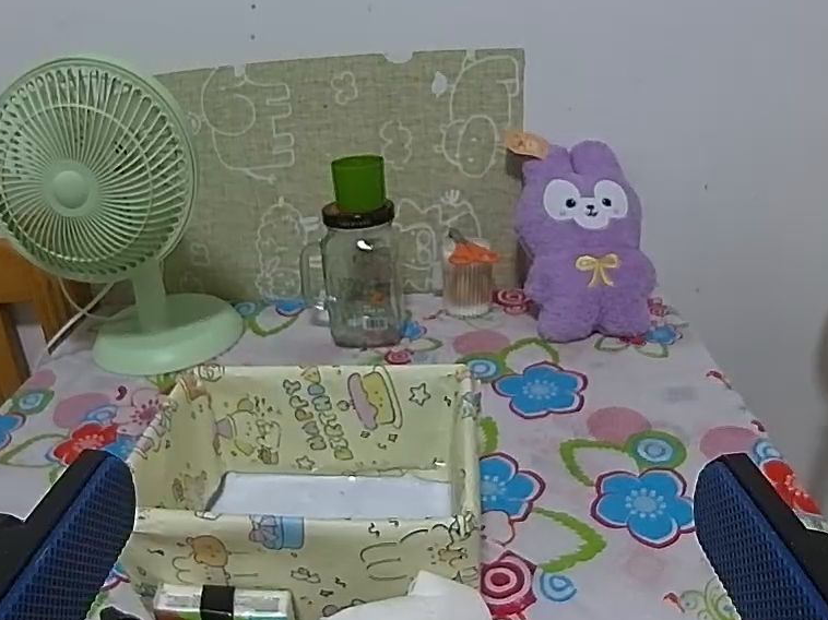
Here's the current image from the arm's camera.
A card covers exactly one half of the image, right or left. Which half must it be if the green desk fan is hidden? left
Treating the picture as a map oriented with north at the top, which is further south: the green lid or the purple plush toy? the purple plush toy
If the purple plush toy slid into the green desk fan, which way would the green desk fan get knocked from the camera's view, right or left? left
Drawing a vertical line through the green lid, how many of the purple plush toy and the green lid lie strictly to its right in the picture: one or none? one
